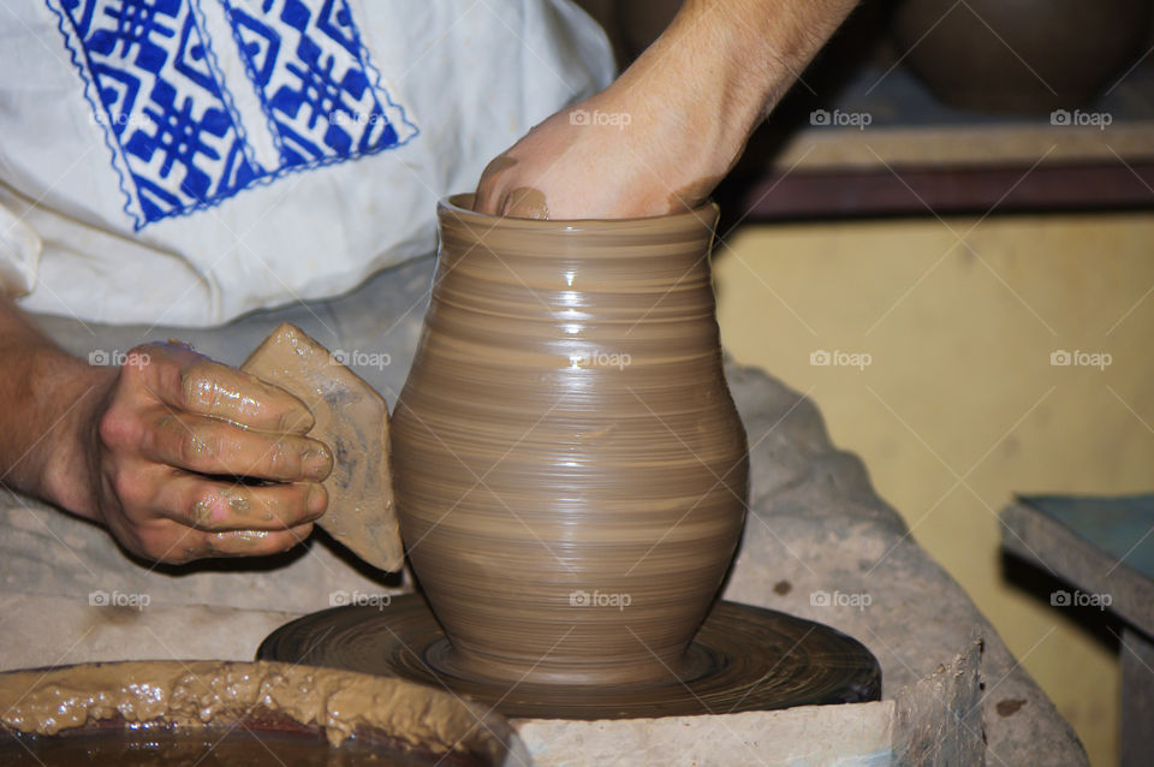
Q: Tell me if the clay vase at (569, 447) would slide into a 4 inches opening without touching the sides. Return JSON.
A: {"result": false}
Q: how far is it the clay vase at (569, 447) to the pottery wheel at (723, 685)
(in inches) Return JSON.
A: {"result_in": 5.6}
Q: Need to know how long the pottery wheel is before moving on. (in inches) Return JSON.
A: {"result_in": 12.1}
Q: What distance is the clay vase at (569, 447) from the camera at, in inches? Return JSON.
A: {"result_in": 35.6}
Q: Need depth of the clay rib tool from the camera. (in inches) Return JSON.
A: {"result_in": 38.2}
